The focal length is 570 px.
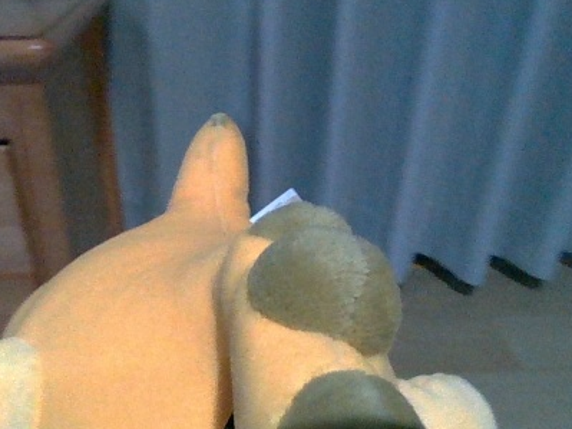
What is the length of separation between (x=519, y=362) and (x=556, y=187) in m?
0.284

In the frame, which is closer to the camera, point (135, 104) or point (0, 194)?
point (0, 194)

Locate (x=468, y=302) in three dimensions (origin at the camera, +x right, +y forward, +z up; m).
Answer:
(0.290, 0.931, -0.141)

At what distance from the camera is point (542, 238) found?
0.969 metres

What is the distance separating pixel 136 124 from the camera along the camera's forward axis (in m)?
0.917

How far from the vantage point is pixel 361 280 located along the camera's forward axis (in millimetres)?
79

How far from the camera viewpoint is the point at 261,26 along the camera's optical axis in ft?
2.693

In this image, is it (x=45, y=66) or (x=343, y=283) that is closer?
(x=343, y=283)

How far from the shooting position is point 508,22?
84.3 centimetres

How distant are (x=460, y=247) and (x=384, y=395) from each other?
3.179 ft

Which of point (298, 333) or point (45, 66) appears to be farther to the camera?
point (45, 66)

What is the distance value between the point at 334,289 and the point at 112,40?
0.860m

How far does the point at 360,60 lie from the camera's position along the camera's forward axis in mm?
826

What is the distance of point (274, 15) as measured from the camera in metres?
0.797

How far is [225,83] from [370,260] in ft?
2.758

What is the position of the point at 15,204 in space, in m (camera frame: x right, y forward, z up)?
(-0.265, 0.540, 0.010)

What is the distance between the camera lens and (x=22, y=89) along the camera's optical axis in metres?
0.491

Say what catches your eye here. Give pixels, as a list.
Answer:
- plush toy (142, 360)
